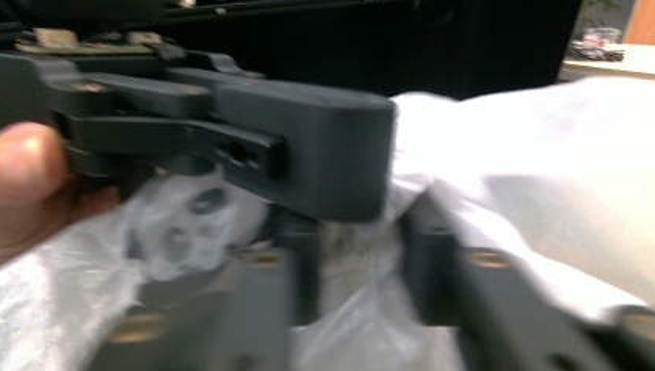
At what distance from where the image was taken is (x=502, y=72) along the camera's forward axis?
4.110 ft

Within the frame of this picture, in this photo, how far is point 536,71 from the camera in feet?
3.931

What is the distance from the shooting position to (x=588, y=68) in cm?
138.6

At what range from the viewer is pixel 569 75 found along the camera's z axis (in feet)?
4.772

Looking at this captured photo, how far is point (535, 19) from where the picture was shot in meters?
1.132

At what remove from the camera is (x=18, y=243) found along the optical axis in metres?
0.122

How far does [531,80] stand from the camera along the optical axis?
121.8cm
